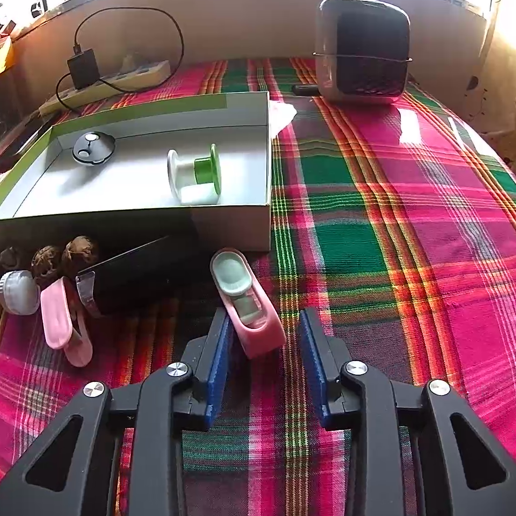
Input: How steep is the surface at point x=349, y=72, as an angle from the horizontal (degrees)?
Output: 87 deg
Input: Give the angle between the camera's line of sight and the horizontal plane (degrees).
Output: 54 deg
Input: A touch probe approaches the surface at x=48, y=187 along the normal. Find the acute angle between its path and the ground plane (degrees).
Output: 89 deg
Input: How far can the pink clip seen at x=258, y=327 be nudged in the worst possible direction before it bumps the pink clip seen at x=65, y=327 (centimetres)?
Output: 7.0 cm
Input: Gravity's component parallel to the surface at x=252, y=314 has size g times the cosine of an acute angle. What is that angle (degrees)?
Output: 80 deg
